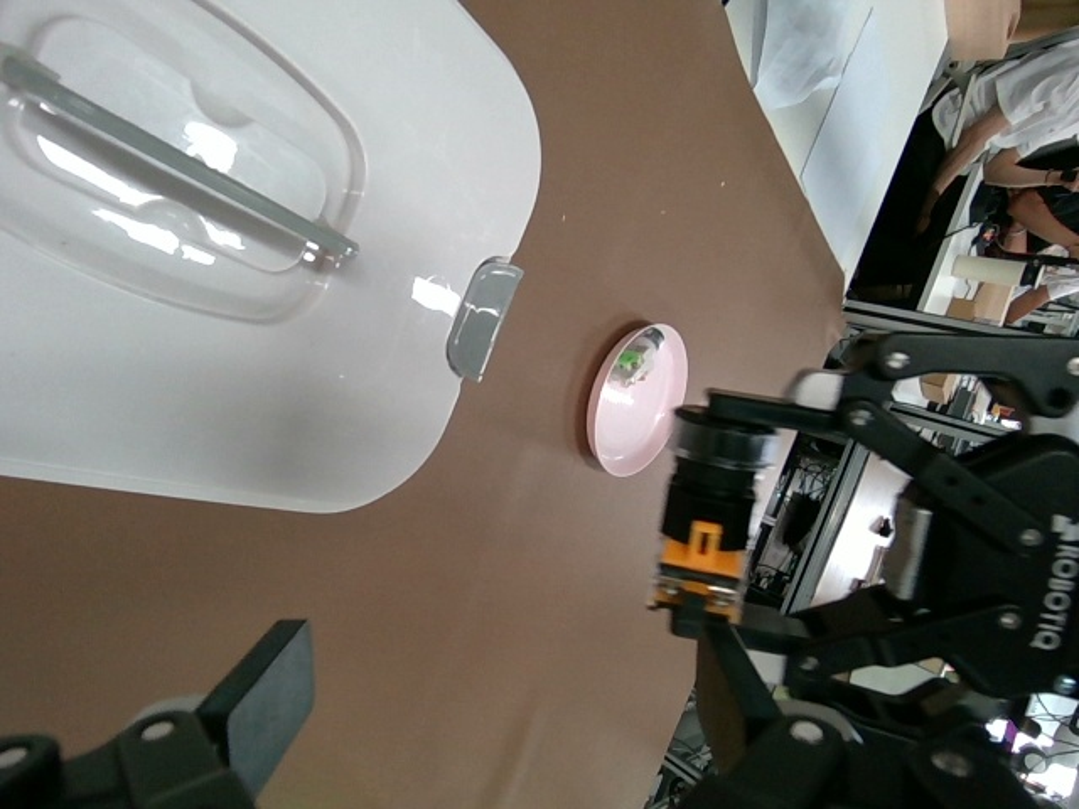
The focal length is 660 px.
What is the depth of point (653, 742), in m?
1.159
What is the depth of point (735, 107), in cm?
75.5
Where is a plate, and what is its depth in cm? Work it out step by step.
Pixel: (631, 405)
Edges: (607, 470), (664, 326)
Apparent size = √((664 − 607)² + (470 − 326)²) = 155 px
Physical size ≈ 17.5 cm
Depth = focal length × physical size ÷ apparent size = 660 × 17.5 ÷ 155 = 74.5 cm
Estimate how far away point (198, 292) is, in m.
0.233
